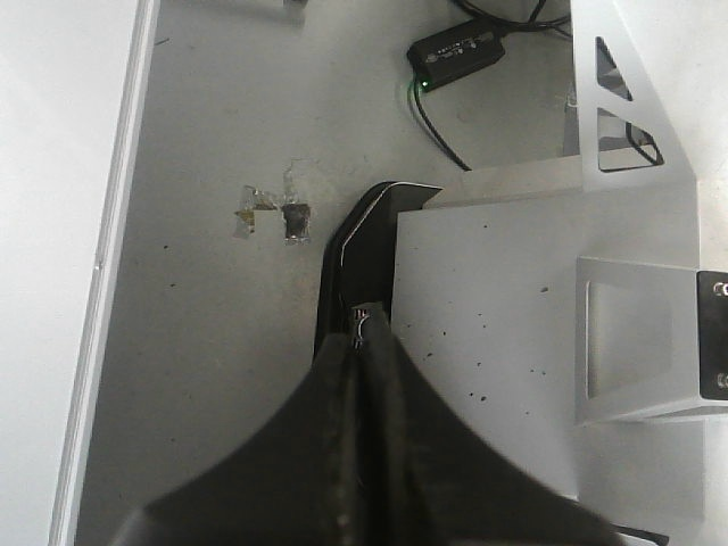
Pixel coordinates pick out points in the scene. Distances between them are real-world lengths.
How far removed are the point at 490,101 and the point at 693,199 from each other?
791 millimetres

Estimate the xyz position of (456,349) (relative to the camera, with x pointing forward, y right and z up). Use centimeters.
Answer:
(70.9, 11.7, -13.0)

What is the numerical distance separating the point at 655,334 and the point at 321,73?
2.773 feet

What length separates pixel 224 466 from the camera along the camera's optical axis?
0.07 metres

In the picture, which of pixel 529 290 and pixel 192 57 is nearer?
pixel 529 290

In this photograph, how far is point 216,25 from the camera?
1073 mm

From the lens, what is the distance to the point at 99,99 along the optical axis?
13.19 inches

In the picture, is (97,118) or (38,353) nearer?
(38,353)

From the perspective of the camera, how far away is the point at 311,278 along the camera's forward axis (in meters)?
1.05

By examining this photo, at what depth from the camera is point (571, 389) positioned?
0.54m

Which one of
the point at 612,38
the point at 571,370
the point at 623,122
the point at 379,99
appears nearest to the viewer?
the point at 612,38

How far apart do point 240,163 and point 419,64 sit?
425 mm

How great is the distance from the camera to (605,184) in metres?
0.54

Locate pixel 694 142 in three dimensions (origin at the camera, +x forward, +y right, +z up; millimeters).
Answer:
(438, 257, 82)

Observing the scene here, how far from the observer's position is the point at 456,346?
710mm

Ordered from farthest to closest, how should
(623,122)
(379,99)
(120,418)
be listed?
(379,99), (120,418), (623,122)

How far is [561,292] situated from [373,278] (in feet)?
1.37

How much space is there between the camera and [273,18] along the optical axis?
110.7 cm

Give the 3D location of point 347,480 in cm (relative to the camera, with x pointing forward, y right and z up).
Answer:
(7.2, -0.2, -3.0)

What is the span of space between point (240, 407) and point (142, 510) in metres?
0.98

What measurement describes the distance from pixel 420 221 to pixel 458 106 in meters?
0.44

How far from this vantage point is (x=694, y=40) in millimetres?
404
